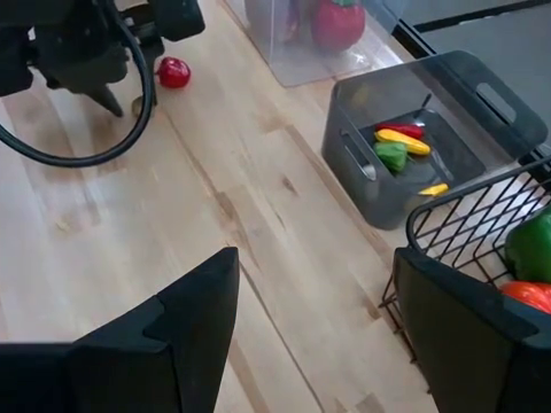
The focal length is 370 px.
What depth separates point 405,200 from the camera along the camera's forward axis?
0.31 metres

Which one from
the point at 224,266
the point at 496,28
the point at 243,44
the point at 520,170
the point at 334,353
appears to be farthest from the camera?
the point at 496,28

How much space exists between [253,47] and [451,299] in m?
0.47

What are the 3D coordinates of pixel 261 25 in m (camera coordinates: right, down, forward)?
(-0.017, -0.215, 0.442)

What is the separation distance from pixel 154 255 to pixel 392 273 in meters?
0.22

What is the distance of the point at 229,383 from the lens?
0.934 feet

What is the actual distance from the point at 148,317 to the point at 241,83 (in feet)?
1.36

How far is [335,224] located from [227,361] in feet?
0.52

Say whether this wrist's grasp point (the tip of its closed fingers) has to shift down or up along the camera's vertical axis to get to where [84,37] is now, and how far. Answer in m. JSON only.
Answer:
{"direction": "up", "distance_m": 0.139}

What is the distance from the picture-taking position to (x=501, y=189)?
0.42m

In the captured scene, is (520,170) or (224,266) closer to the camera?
(224,266)

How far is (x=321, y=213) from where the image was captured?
14.57 inches

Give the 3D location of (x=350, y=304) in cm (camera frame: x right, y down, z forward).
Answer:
(6.7, 8.7, 32.8)

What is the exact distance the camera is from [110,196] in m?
0.35

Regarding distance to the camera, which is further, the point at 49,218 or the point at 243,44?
the point at 243,44

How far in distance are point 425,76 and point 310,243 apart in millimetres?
234

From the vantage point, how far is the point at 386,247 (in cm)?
36.1

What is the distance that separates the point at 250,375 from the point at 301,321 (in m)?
0.06

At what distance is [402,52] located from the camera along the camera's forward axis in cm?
51.4

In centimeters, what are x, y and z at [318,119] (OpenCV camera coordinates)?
(5.1, -10.1, 43.4)

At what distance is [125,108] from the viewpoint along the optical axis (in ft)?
1.33

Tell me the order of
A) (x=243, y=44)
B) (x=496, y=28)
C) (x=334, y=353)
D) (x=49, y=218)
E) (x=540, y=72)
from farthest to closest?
(x=496, y=28)
(x=540, y=72)
(x=243, y=44)
(x=49, y=218)
(x=334, y=353)

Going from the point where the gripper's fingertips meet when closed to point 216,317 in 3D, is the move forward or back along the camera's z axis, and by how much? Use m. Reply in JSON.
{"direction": "back", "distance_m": 0.028}

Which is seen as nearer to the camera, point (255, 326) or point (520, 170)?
point (520, 170)

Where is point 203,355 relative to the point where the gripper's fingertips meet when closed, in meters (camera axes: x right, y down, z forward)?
(-0.029, 0.011, -0.036)

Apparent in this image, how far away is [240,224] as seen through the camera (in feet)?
1.16

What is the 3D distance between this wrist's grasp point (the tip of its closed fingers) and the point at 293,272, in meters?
0.23
